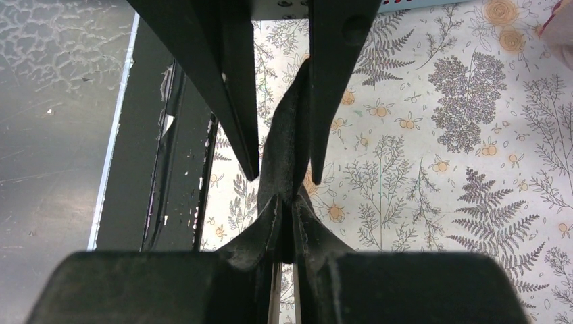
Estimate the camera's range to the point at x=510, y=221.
12.7in.
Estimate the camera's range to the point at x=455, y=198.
13.0in.
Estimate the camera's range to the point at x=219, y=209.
13.7in.
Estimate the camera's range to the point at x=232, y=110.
4.5in.
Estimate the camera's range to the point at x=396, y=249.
12.8in.
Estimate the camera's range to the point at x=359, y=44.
3.5in.
